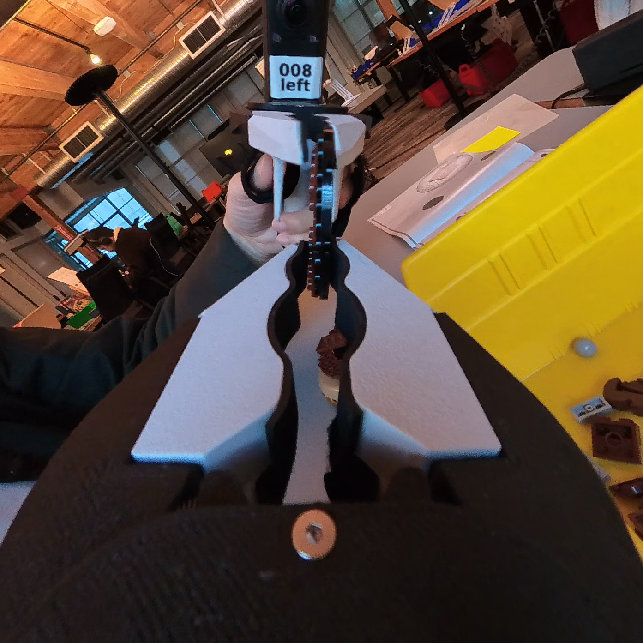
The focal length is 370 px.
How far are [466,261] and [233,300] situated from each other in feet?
0.455

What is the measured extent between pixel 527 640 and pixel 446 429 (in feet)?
0.097

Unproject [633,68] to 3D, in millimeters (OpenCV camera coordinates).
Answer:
(345, -280, 377)

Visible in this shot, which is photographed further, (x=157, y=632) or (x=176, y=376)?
(x=176, y=376)

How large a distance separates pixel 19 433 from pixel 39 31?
5598 millimetres

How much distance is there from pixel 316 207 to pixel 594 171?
156 millimetres

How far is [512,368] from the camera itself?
0.218m

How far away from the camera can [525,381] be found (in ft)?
0.719

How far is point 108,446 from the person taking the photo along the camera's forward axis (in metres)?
0.068

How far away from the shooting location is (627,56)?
372 mm

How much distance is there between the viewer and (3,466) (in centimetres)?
33.4

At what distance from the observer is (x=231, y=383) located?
79mm

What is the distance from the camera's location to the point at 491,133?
0.526 metres

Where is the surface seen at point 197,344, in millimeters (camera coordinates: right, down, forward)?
(-29, 5, 88)

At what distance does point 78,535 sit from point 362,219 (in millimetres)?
610

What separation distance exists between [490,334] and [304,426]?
175 mm

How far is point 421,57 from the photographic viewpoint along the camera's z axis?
12.306 feet

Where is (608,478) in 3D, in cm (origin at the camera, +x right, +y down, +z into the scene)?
(12.0, 6.4, 16.4)

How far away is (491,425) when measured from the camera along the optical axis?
0.235ft
